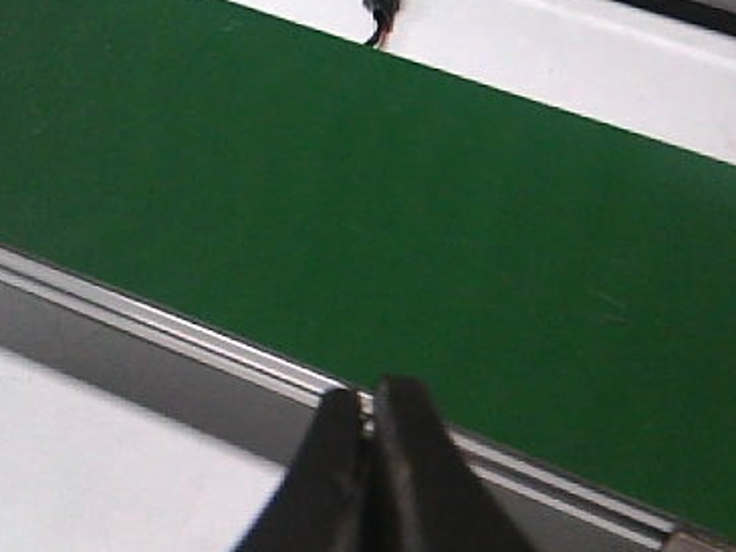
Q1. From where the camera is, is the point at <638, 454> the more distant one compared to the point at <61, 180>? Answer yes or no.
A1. No.

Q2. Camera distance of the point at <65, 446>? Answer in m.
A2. 0.362 metres.

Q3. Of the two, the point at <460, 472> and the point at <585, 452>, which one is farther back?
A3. The point at <585, 452>.

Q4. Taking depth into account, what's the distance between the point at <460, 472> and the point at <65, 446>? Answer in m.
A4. 0.297 metres.

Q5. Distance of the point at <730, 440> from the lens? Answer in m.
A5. 0.303 metres.

